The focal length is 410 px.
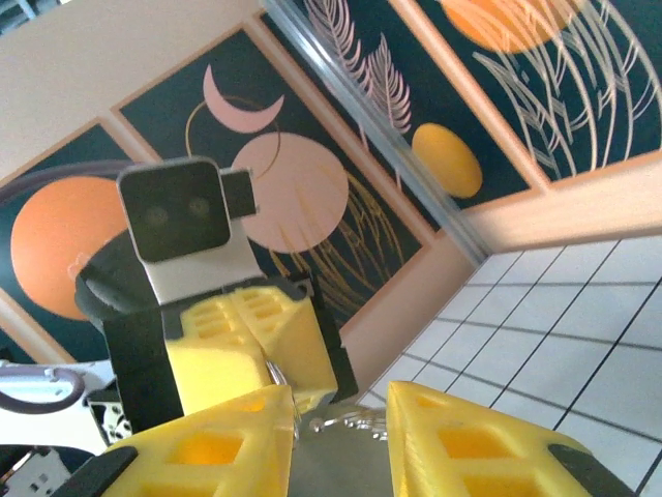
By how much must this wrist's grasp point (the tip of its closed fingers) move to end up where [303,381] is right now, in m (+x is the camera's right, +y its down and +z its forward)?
(-0.010, 0.004, 0.029)

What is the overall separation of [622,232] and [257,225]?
0.633m

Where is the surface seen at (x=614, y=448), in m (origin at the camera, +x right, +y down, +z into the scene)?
(0.261, 0.180, 0.371)

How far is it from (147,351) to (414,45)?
68.7cm

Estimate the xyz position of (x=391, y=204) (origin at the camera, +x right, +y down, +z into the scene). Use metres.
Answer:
(0.136, -0.108, 0.912)

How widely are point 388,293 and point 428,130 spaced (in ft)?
1.138

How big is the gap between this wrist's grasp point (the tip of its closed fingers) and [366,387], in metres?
0.758

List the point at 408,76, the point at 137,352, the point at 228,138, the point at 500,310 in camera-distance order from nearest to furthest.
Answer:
1. the point at 137,352
2. the point at 500,310
3. the point at 408,76
4. the point at 228,138

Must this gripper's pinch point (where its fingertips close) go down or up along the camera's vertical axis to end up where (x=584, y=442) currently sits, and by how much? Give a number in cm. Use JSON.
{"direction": "down", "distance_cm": 15.1}

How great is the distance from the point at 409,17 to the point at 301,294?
65.6 cm

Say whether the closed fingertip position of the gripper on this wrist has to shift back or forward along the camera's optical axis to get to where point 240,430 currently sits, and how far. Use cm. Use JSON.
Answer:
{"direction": "back", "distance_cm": 2.3}

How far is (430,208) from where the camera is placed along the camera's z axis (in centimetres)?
93.4

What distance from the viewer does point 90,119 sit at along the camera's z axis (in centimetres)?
74.9

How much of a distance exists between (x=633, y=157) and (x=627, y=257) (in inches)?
5.42

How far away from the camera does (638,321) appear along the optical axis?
0.467 metres

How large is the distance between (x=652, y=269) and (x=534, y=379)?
207 mm

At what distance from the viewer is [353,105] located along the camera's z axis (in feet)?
2.920

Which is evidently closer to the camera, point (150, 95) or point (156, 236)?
point (156, 236)

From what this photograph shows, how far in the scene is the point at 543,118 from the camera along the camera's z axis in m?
0.603

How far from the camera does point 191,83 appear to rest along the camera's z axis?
81.0 cm

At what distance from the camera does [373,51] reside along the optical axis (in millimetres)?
772

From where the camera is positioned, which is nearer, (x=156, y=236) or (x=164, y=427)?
(x=164, y=427)

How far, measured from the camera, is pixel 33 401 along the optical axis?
1.015 ft

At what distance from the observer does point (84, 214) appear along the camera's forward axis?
737 millimetres

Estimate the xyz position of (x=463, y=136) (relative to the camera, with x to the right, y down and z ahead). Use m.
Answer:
(0.247, -0.216, 0.754)

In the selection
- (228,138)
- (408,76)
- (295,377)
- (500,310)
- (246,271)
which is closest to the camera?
(295,377)

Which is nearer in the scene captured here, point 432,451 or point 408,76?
point 432,451
